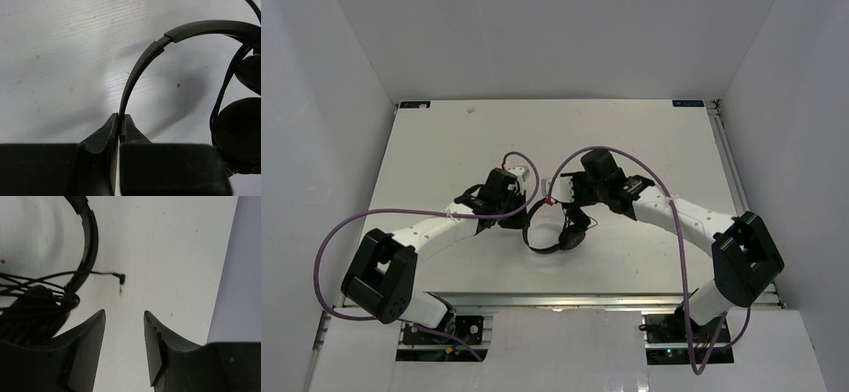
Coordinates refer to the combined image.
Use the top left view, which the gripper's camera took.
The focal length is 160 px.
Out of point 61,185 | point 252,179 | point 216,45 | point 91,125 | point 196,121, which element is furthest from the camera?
point 252,179

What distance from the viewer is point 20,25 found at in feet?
0.467

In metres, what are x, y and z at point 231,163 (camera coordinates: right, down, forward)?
(0.104, 0.063, 0.157)

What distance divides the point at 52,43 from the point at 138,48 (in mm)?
90

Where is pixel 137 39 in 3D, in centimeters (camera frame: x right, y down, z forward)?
(1.1, -6.8, 17.9)

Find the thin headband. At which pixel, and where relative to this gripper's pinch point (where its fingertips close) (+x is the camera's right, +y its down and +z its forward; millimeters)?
(139,69), offset (13, -37, -41)

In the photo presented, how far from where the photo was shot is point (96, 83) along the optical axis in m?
0.180

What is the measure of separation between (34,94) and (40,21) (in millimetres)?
70

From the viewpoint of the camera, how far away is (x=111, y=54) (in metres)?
0.175

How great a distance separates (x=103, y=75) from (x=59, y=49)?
0.051 m

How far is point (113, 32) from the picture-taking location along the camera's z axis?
0.169 meters

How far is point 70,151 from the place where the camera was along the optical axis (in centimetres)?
3.5

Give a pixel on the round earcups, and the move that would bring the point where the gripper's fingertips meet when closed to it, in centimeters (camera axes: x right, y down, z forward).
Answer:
[240, 130], offset (11.5, 1.4, 0.4)

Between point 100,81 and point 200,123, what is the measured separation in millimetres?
169

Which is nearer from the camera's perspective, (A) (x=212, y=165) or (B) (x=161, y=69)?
(A) (x=212, y=165)

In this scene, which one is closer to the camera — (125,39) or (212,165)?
(212,165)

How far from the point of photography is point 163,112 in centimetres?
22.0

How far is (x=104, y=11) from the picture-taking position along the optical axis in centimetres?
16.0

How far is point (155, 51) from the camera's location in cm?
10.6
